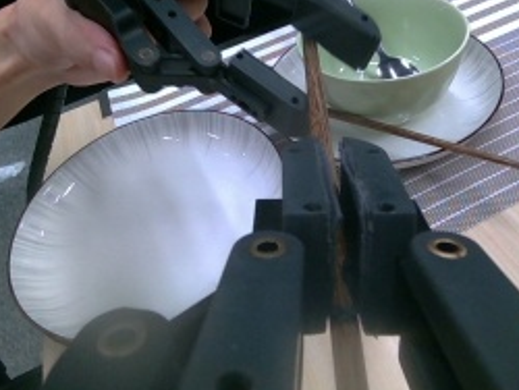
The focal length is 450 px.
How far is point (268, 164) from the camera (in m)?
0.31
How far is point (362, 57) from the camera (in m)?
0.20
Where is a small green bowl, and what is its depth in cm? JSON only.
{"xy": [420, 21], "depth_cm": 35.3}
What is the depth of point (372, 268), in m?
0.08
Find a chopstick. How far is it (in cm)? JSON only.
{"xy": [366, 121], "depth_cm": 31.1}
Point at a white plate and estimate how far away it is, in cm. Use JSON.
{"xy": [140, 214], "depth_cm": 32.3}
